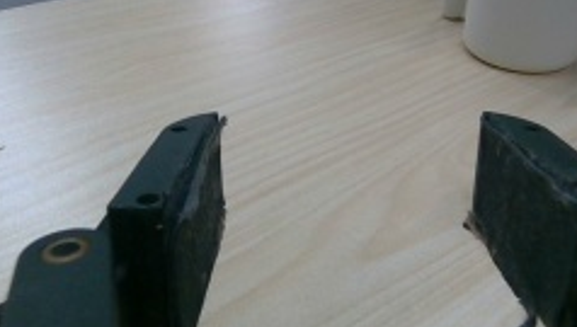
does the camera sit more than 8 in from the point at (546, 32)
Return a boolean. True
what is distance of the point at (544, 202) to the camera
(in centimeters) 7.8 cm.
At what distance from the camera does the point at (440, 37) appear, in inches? 13.5 in.
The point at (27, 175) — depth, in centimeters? 23.2 cm.
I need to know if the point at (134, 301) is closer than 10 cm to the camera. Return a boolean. True
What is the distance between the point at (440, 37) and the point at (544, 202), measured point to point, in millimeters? 288 mm.
